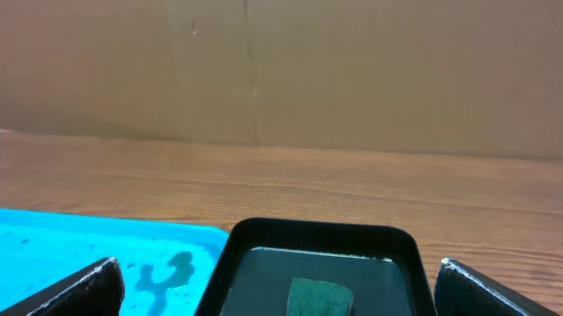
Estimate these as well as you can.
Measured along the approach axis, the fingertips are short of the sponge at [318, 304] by 127 mm.
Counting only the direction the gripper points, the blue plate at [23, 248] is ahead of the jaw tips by 235 mm.
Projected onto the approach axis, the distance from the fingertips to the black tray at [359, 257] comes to 205 mm.
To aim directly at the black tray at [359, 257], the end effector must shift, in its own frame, down.
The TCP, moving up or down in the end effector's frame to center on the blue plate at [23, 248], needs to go 193 mm down.
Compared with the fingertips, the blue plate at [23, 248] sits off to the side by 308 mm to the left.
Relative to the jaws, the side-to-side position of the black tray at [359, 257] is 87 mm to the right.
